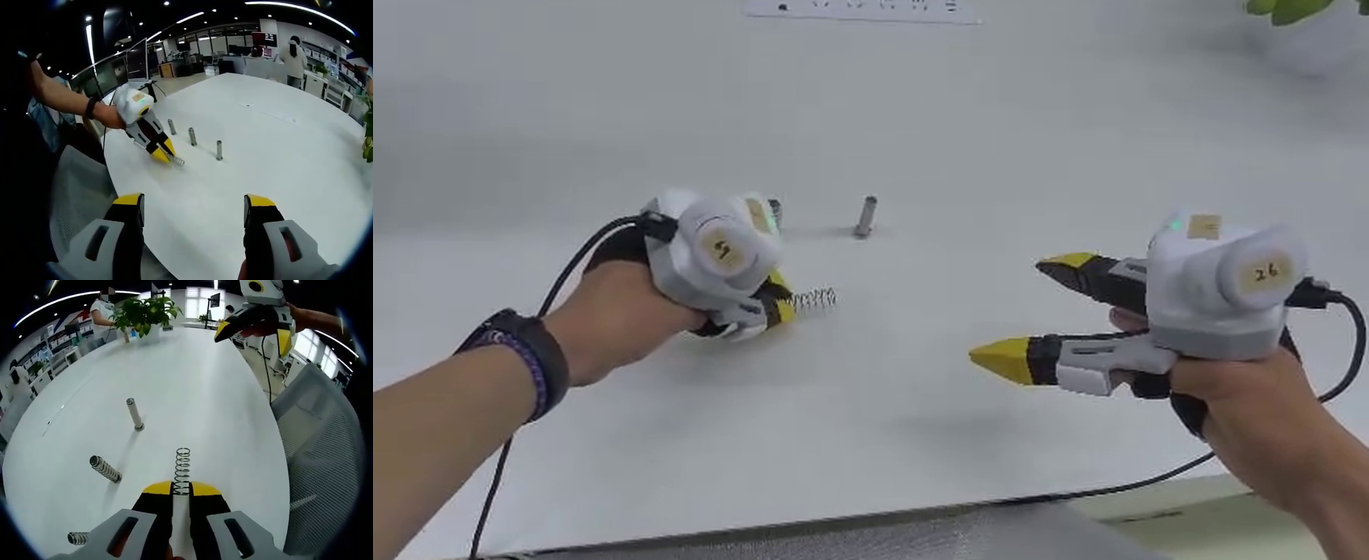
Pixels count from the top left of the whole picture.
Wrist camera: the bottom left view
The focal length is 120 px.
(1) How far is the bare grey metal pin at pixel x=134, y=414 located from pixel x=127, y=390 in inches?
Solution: 5.4
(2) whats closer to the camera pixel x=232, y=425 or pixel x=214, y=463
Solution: pixel x=214, y=463
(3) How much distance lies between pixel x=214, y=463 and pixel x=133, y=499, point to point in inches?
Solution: 4.6
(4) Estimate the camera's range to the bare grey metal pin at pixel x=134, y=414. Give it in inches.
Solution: 6.6
